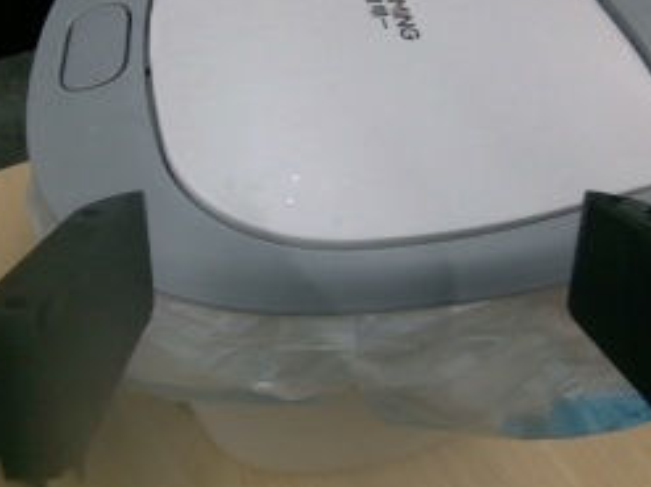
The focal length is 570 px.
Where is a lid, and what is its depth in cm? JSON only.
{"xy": [407, 90], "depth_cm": 15.7}
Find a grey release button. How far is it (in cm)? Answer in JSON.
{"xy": [96, 51], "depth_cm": 17.4}
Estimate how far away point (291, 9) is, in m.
0.180
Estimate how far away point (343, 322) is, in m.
0.134
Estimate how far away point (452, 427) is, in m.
0.158
